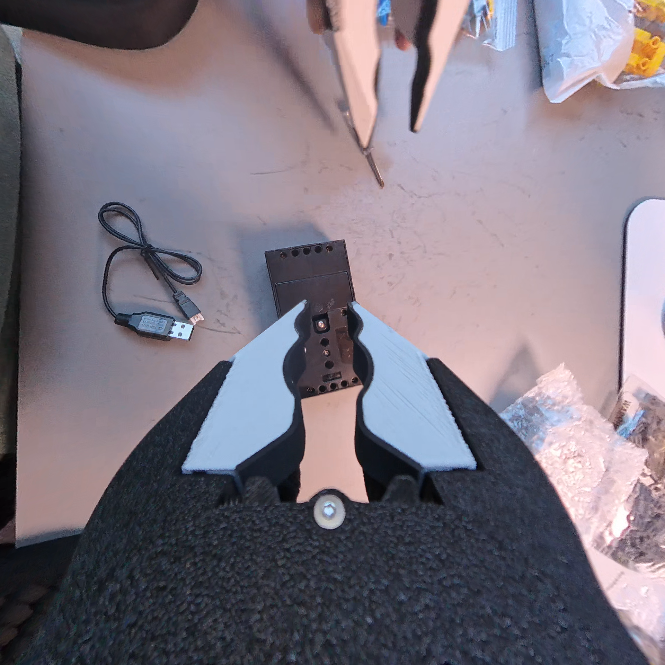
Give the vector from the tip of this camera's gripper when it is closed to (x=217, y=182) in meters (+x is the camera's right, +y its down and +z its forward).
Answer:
(-0.084, -0.095, 0.051)

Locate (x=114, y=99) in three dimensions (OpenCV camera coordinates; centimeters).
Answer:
(-14.9, -15.9, 19.1)

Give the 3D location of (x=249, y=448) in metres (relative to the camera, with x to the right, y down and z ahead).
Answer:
(-0.020, 0.028, 0.067)

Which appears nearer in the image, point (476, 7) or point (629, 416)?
point (476, 7)

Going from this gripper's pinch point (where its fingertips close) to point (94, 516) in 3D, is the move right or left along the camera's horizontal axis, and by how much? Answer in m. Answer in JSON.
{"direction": "left", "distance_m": 0.047}

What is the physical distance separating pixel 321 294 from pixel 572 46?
279mm

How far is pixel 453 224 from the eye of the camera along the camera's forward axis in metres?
0.23

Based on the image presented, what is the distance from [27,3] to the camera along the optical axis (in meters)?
0.17

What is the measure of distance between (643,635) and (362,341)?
389 mm

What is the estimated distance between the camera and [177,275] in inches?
7.64

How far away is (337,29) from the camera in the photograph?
0.461 feet

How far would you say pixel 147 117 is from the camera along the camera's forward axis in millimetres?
195

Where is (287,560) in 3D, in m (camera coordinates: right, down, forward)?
(-0.007, 0.037, 0.045)

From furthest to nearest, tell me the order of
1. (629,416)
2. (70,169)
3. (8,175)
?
(629,416) → (70,169) → (8,175)

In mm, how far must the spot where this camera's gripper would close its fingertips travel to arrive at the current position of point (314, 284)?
47

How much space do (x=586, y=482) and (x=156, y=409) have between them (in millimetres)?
326

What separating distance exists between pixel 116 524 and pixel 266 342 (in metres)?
0.06

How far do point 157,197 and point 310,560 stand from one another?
0.23 m

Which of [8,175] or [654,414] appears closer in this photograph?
[8,175]

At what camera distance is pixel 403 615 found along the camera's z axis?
4.0 cm

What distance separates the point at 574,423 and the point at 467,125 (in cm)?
25.4

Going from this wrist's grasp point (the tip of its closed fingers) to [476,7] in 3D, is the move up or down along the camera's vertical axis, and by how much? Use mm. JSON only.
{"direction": "up", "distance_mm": 242}

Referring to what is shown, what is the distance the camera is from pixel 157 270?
0.20 metres

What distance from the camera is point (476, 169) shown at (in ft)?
0.78

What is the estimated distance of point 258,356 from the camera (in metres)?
0.10

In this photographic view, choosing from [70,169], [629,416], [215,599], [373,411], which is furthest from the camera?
[629,416]

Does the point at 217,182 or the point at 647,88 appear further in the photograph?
the point at 647,88
